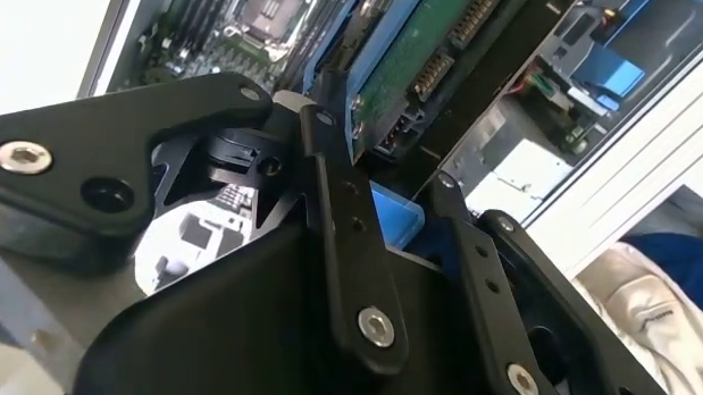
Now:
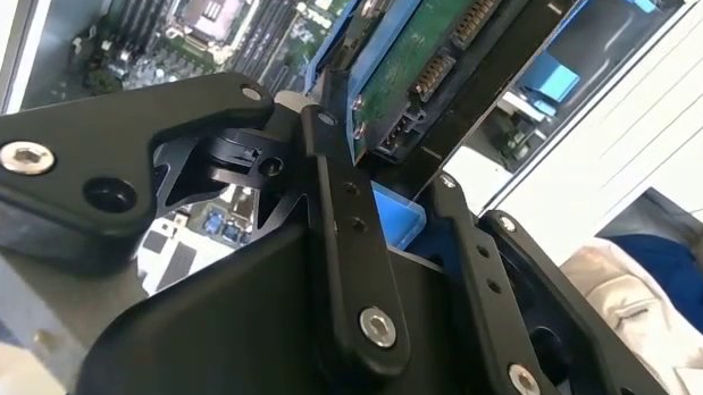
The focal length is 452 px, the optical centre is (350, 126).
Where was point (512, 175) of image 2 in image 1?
[572, 169]
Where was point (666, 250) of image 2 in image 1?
[687, 249]
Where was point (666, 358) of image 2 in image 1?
[692, 359]
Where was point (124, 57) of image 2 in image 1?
[183, 55]
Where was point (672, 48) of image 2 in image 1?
out of view
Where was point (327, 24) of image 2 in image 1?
hidden
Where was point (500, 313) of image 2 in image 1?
on the gripper
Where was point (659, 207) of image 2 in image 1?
[679, 206]
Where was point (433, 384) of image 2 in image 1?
on the gripper
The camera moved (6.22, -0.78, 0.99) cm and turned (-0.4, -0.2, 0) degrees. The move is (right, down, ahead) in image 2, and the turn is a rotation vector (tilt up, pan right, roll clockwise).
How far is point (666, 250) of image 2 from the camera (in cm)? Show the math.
Same point in image 1: (687, 249)
Lens distortion: small
Without the rotation = (687, 249) rotated by (0.4, 0.2, 0) degrees = (689, 246)
Shift in x = 689 - 666 = 23 px
Pixels from centre = 689 - 350 = 339 px
Depth = (focal length × move right - pixels from centre × move ahead) / shift = (452 × 6.22 - 339 × 0.99) / 23 = (2811.44 - 335.61) / 23 = 2475.83 / 23 = 107.6 cm
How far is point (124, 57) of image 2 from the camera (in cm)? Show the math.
Same point in image 1: (183, 55)
Lens distortion: small
Without the rotation = (183, 55) rotated by (0.4, 0.2, 0) degrees = (185, 52)
Shift in x = 185 - 124 = 61 px
Pixels from centre = 185 - 350 = -165 px
Depth = (focal length × move right - pixels from centre × move ahead) / shift = (452 × 6.22 - (-165) × 0.99) / 61 = (2811.44 - (-163.35)) / 61 = 2974.79 / 61 = 48.8 cm
